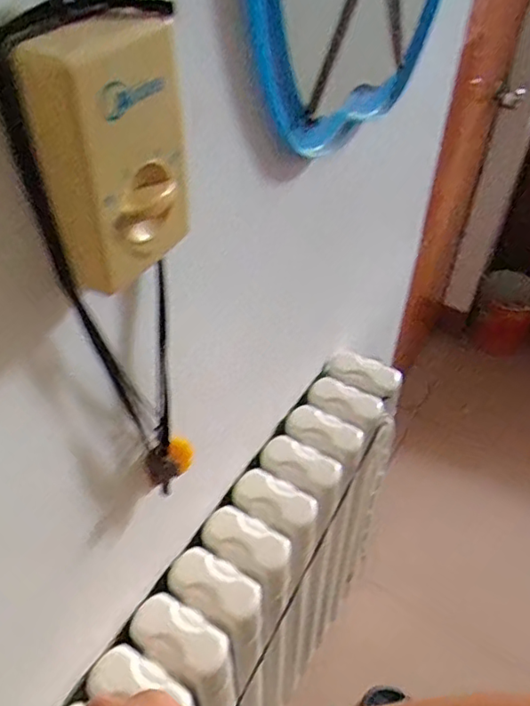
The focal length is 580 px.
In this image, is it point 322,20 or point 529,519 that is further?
point 529,519

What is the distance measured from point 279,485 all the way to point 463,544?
123.1cm

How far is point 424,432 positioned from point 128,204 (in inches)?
72.31

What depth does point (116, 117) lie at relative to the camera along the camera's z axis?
255mm

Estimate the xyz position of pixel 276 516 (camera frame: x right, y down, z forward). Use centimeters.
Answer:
(1.2, 17.9, 63.9)

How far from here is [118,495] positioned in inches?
17.80

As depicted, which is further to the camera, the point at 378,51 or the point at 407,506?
the point at 407,506

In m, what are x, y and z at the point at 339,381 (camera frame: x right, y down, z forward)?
(0.099, 0.038, 0.783)

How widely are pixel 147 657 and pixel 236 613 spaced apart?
92 millimetres

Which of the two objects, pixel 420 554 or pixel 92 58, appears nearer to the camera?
pixel 92 58

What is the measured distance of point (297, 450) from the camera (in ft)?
2.283

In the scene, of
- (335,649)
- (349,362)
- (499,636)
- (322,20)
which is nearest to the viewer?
(322,20)

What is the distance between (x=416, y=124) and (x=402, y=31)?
46.1cm

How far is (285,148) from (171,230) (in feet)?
0.584

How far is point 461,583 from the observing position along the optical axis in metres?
1.677

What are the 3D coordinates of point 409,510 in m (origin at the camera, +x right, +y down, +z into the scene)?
(0.422, 0.462, 1.708)

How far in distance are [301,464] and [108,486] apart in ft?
0.948

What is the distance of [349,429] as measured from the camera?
0.726 meters

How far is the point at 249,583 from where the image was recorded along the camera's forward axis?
58.2 cm

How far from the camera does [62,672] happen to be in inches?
20.43

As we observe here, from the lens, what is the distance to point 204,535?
629 mm

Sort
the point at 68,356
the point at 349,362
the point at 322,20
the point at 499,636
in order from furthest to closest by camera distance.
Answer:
the point at 499,636 > the point at 349,362 > the point at 322,20 > the point at 68,356

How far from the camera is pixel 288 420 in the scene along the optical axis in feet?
2.411
